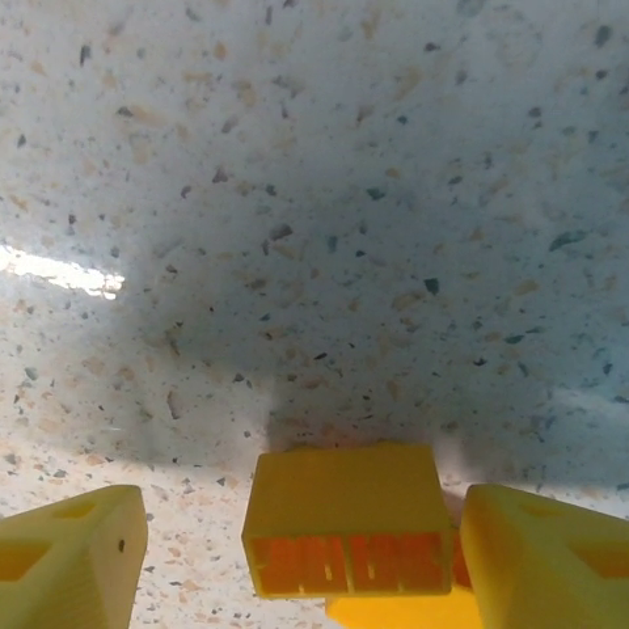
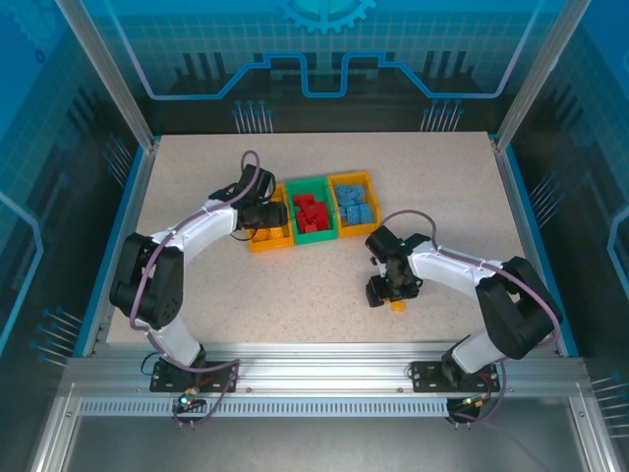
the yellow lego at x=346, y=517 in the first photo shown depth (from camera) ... 79 millimetres
